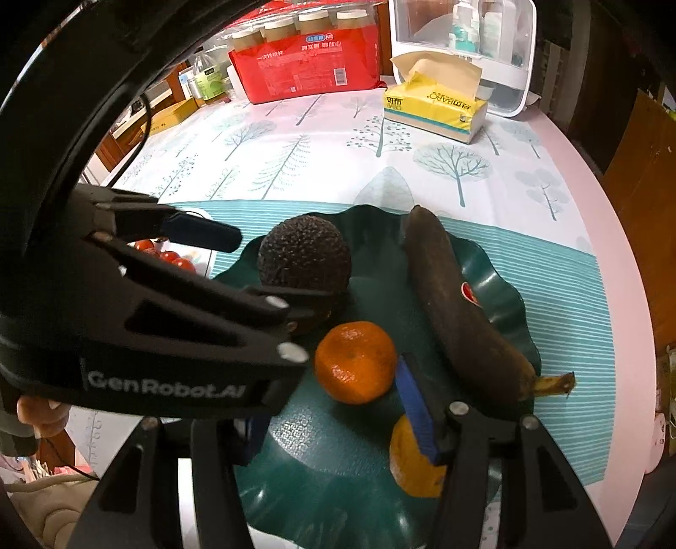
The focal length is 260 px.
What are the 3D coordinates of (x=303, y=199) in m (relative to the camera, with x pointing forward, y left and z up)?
(0.251, 0.036, 0.092)

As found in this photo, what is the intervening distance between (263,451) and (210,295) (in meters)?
0.126

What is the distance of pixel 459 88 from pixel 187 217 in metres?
0.362

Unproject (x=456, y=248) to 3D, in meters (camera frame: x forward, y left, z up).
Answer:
(0.171, -0.084, 0.030)

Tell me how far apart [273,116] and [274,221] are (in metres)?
0.295

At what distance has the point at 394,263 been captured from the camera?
18.8cm

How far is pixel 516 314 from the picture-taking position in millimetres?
141

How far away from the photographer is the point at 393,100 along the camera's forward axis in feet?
0.933

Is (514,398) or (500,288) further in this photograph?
(500,288)

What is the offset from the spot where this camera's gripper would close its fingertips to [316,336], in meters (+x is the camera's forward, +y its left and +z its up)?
(0.044, 0.017, 0.005)

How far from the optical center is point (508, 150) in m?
0.266

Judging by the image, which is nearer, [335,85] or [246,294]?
[246,294]

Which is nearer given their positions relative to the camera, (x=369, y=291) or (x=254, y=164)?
(x=369, y=291)

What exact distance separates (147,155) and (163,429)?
0.674 m

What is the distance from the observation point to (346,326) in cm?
13.8

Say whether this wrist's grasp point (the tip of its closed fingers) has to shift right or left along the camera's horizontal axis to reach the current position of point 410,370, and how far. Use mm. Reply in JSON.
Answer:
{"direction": "right", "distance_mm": 29}

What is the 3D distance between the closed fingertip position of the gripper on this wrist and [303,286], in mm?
45

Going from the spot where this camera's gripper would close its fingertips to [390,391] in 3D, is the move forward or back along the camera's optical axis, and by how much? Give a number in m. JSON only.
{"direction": "forward", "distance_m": 0.019}

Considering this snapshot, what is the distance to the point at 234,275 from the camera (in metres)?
0.189

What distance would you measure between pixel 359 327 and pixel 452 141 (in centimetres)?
29.9

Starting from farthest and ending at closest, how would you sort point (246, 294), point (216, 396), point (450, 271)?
point (450, 271) > point (246, 294) > point (216, 396)

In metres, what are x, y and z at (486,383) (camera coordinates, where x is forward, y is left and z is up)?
(0.119, -0.081, -0.051)

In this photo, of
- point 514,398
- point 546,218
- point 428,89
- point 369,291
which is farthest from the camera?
point 428,89

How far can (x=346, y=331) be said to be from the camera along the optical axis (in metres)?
0.136

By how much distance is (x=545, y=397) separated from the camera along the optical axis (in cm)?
13.2

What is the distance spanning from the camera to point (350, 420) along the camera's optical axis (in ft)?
0.472

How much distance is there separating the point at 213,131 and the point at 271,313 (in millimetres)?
521
